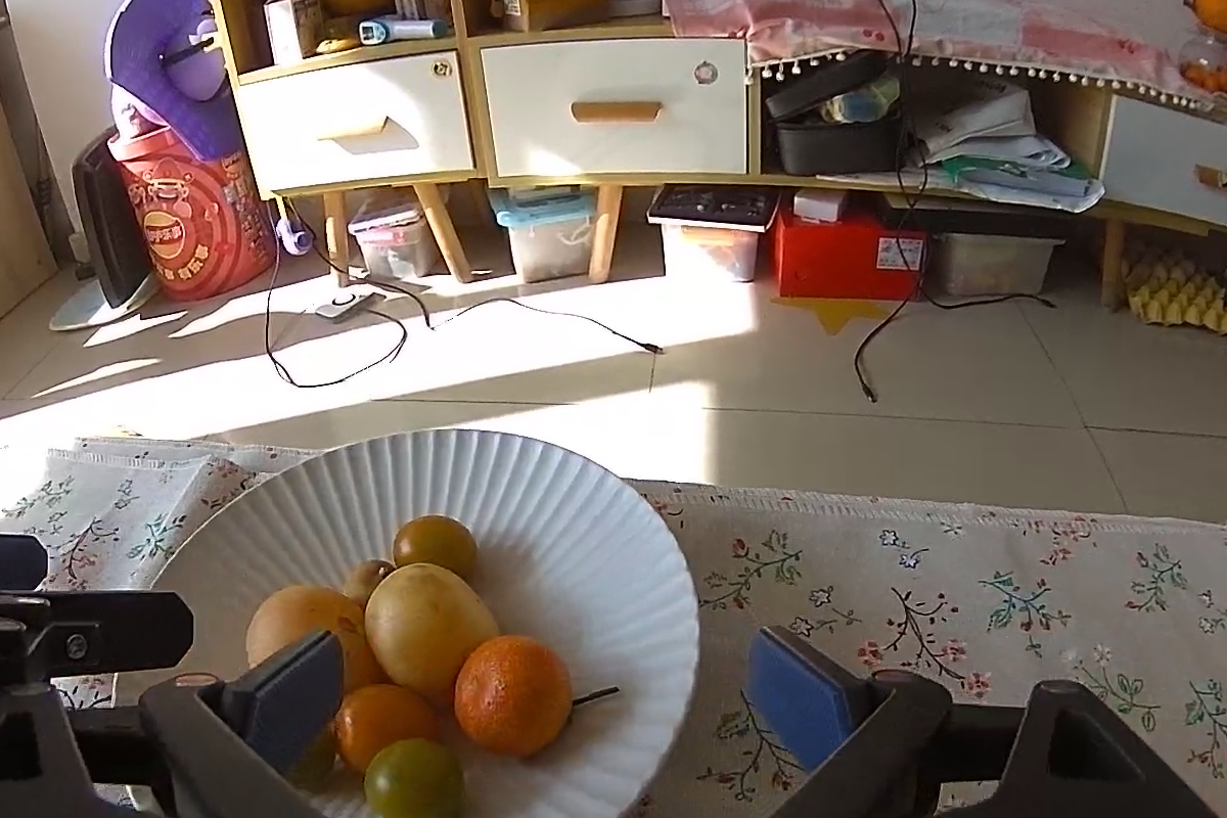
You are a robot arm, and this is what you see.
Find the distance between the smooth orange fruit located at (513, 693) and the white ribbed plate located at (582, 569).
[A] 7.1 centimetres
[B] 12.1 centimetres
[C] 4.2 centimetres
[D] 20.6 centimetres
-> A
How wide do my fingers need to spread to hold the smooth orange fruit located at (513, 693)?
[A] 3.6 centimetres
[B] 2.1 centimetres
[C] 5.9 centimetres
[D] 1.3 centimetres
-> A
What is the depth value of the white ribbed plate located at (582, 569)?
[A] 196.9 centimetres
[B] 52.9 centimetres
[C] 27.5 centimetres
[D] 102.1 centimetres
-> C
